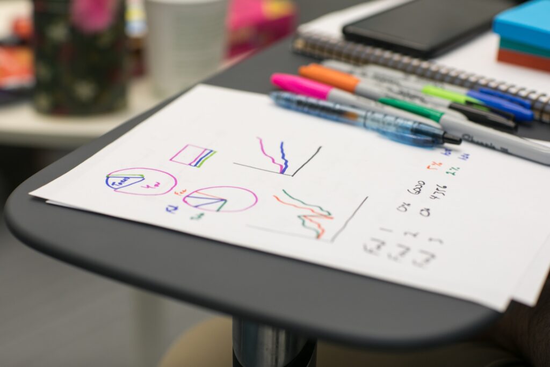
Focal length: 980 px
[request] How long do you think the blue ballpoint pen located at column 367, row 120 is (metres)? Answer in a sentence.
[reply] At full length, the blue ballpoint pen located at column 367, row 120 measures close to 0.136 m.
[request] The blue ballpoint pen located at column 367, row 120: how wide (metres)? Answer in a sentence.
[reply] From the image, the width of the blue ballpoint pen located at column 367, row 120 is estimated at 0.011 m.
[request] Determine the physical width of the pink highlighter. (Unit: metres) Answer in a sentence.
[reply] Side to side, the width of the pink highlighter is about 0.010 m.
